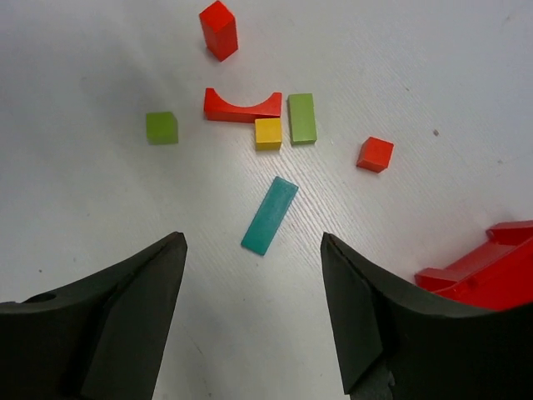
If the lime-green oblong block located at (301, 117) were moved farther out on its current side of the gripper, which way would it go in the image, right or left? right
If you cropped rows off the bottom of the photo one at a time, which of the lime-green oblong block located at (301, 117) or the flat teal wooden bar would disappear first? the flat teal wooden bar
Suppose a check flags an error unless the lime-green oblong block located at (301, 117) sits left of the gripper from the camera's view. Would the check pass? no
